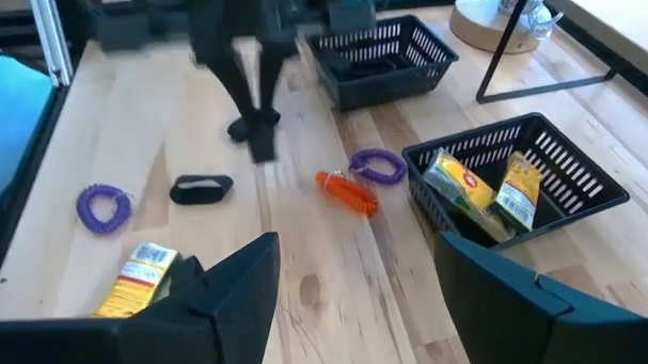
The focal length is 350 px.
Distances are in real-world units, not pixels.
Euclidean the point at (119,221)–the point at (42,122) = 19.8 cm.
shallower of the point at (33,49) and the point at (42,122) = The point at (42,122).
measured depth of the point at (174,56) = 49.1 cm.
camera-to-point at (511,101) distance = 43.0 cm.
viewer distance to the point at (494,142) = 33.7 cm.
